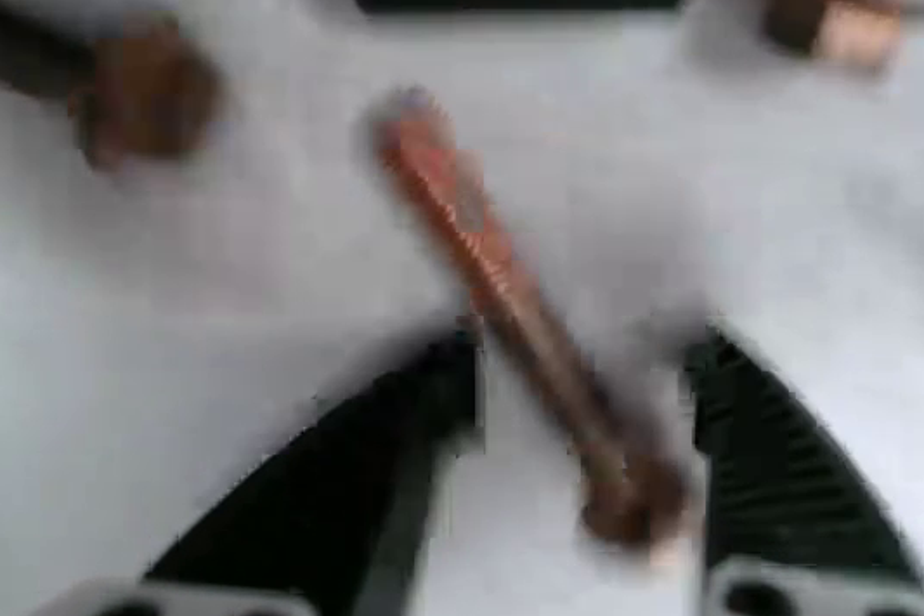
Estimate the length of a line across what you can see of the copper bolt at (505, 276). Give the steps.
Physical size ≈ 8.1 cm
Endpoints: (399, 95), (659, 541)
Apparent size = √((659 - 399)² + (541 - 95)²) = 516 px
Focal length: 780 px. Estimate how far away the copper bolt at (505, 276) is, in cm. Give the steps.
Distance = focal length × physical size / apparent size = 780 × 8.1 / 516 = 12.2 cm
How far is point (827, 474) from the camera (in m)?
0.09
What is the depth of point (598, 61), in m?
0.10
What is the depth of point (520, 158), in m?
0.11
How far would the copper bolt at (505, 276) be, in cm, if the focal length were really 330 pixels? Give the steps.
Distance = focal length × physical size / apparent size = 330 × 8.1 / 516 = 5.2 cm
